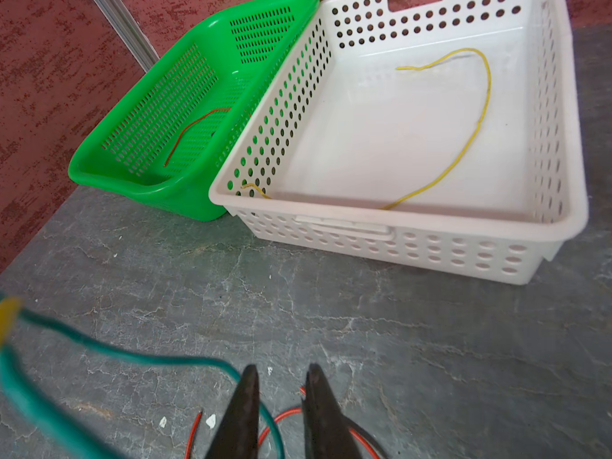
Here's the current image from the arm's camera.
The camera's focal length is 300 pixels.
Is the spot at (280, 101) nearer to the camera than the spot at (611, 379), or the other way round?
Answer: spot at (611, 379)
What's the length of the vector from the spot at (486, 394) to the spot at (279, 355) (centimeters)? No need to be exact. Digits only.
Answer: 14
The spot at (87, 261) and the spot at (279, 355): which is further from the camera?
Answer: spot at (87, 261)
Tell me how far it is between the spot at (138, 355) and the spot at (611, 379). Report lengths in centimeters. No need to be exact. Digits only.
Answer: 36
